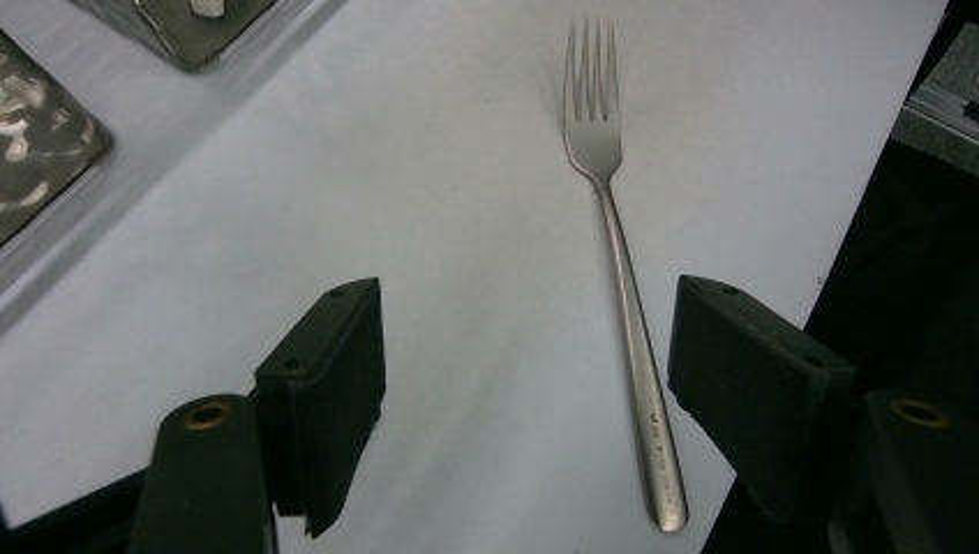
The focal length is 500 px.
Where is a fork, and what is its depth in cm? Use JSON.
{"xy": [592, 135], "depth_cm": 21.0}
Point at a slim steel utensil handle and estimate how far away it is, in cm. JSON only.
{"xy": [656, 451], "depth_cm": 17.3}
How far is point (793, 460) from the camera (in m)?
0.070
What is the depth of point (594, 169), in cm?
20.4
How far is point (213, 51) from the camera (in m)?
0.206
